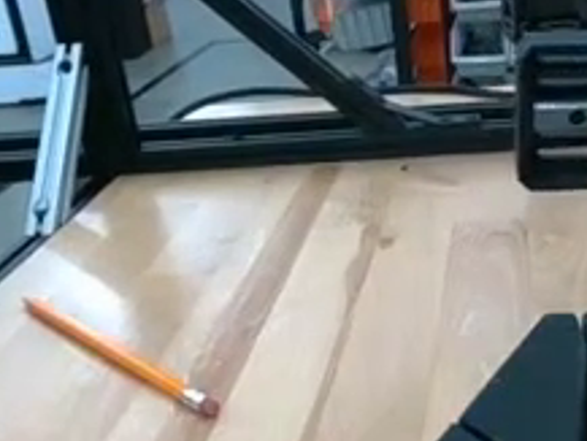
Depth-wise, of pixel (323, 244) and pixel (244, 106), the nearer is pixel (323, 244).
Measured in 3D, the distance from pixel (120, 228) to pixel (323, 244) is 6 in.
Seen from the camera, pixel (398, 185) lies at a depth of 25 in.
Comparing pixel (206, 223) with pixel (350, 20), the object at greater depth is pixel (350, 20).
